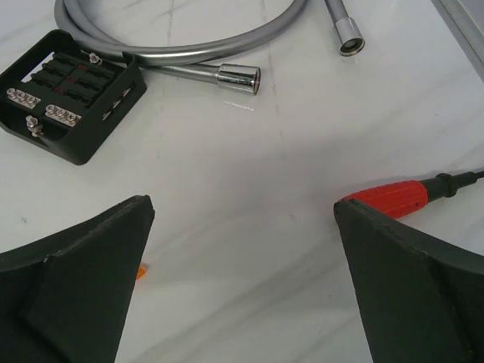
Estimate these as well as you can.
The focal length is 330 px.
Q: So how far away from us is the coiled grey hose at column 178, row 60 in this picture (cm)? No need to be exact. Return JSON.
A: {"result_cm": 27}
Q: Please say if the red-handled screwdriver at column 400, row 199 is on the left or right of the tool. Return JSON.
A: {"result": "right"}
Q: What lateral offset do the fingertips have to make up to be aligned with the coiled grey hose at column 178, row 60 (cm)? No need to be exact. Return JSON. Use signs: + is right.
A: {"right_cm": -5}
